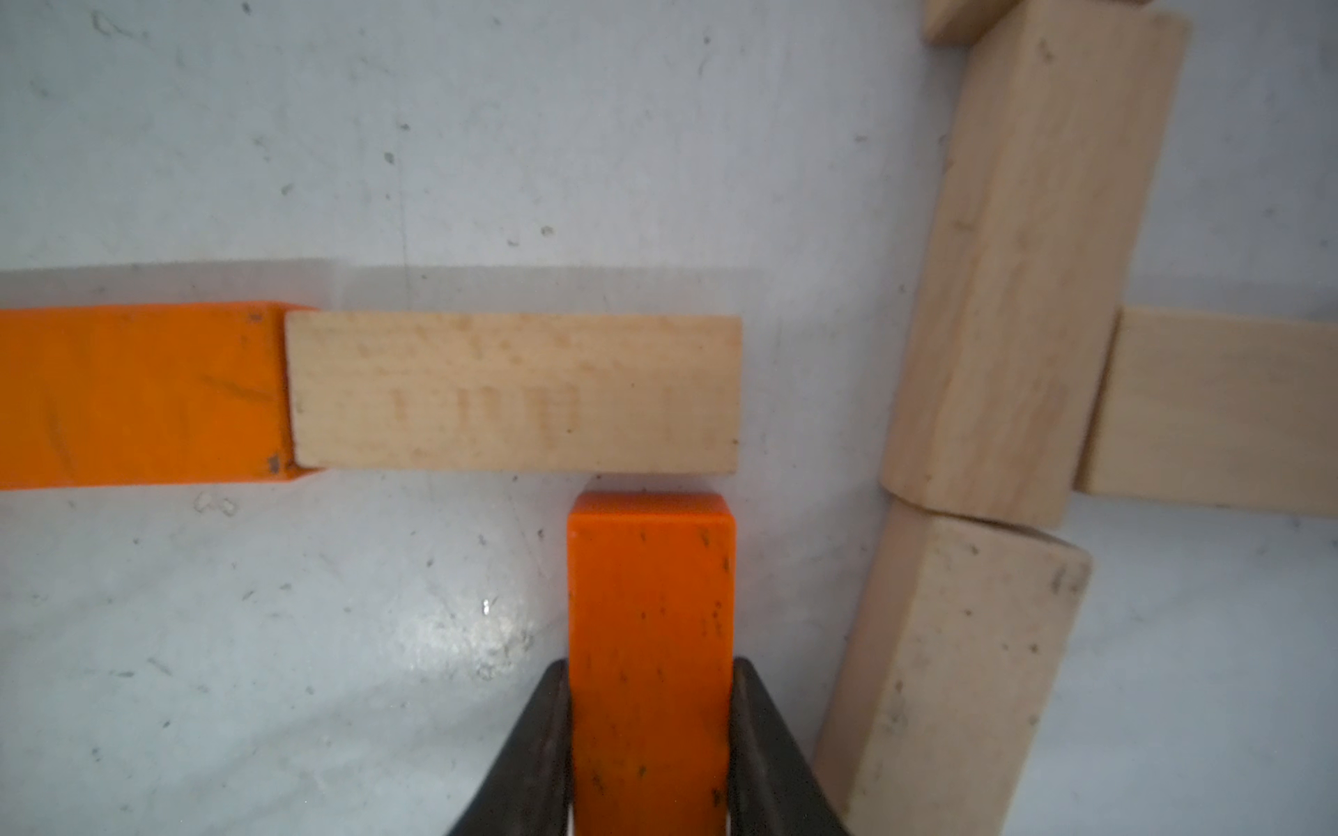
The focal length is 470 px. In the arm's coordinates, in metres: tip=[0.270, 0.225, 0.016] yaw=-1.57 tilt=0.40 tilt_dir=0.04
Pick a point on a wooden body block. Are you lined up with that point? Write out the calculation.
Wooden body block: pixel (513, 395)
Going straight down, the gripper lands at: (654, 685)
Offset right in the picture ~ -0.024 m
Offset up in the picture ~ 0.055 m
Picture right, in the arm's axes = (cos(yaw), sin(yaw)) = (cos(-1.57), sin(-1.57)) = (0.001, -1.000)
Picture up, in the arm's axes = (-sin(yaw), cos(yaw)) = (1.000, 0.001)
Move = offset right * picture right + offset up * picture up = -0.024 * (0.001, -1.000) + 0.055 * (1.000, 0.001) = (0.055, 0.024) m
Target = tip + move = (0.270, 0.225) + (0.055, 0.024) = (0.325, 0.249) m
Distance to move = sqrt(0.055**2 + 0.024**2) = 0.060 m
Lined up (within 0.02 m)? 0.060 >= 0.02, so no
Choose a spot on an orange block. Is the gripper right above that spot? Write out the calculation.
Orange block: pixel (650, 579)
Going straight down, the gripper lands at: (654, 685)
Offset right in the picture ~ -0.001 m
Offset up in the picture ~ 0.026 m
Picture right, in the arm's axes = (cos(yaw), sin(yaw)) = (cos(-1.57), sin(-1.57)) = (0.001, -1.000)
Picture up, in the arm's axes = (-sin(yaw), cos(yaw)) = (1.000, 0.001)
Move = offset right * picture right + offset up * picture up = -0.001 * (0.001, -1.000) + 0.026 * (1.000, 0.001) = (0.026, 0.001) m
Target = tip + move = (0.270, 0.225) + (0.026, 0.001) = (0.296, 0.226) m
Distance to move = sqrt(0.026**2 + 0.001**2) = 0.026 m
Lined up (within 0.02 m)? 0.026 >= 0.02, so no
